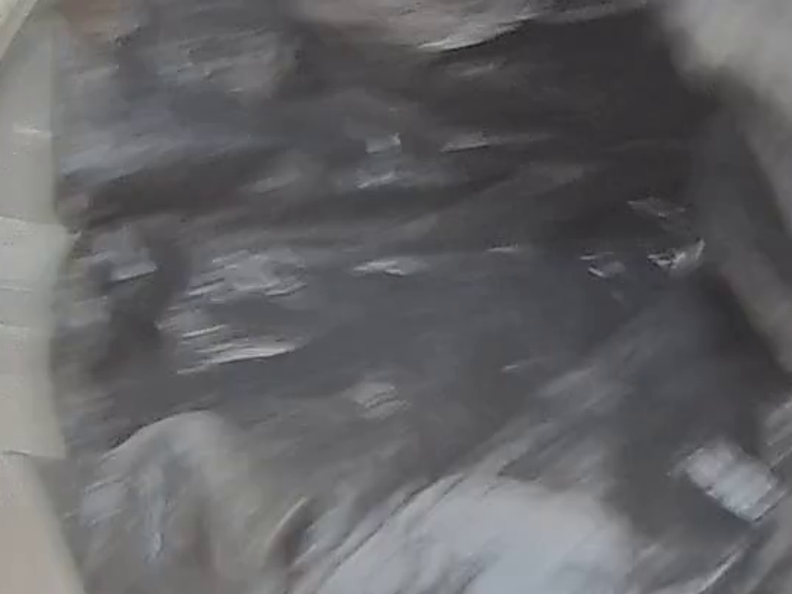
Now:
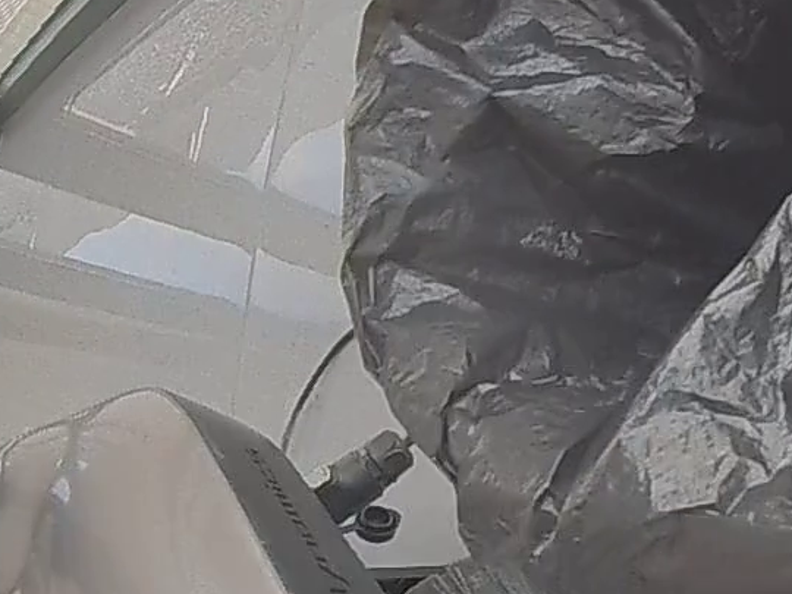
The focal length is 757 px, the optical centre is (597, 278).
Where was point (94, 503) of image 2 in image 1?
out of view
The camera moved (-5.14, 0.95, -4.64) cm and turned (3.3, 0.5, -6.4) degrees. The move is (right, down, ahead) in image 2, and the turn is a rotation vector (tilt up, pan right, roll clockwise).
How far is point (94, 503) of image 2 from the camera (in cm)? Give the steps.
Same point in image 1: out of view, so can't triangulate
Estimated depth ≈ 25.0 cm
